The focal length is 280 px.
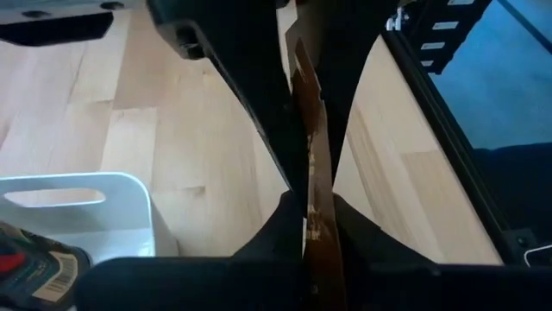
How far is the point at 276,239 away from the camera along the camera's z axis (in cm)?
6.7

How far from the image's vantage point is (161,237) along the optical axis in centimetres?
17.3

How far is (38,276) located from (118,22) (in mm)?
332

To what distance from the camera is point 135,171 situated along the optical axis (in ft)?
0.830

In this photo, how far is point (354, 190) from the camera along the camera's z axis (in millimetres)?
252

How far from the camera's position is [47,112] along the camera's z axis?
285mm

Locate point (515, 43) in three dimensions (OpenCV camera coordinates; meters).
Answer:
(1.458, -0.706, 1.701)

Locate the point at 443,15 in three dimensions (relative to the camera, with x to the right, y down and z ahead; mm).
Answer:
(286, -246, 478)

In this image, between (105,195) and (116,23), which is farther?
(116,23)

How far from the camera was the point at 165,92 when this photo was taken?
304 mm

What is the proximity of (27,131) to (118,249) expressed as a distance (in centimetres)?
16.7

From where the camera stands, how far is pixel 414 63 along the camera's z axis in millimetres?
342

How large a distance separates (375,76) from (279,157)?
28.4 cm

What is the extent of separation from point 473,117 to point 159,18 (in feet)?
5.404

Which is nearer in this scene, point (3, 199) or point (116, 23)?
point (3, 199)

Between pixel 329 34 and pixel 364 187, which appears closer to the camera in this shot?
pixel 329 34

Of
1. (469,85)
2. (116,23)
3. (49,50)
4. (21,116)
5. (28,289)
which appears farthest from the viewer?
(469,85)

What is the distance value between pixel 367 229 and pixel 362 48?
2.04 inches

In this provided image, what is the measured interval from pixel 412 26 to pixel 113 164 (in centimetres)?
51.4

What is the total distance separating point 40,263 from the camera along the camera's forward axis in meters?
0.156

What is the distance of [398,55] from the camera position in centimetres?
35.0

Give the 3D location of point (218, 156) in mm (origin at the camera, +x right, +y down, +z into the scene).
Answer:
(-57, -2, 264)

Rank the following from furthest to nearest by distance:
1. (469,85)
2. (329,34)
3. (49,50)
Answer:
(469,85) > (49,50) > (329,34)
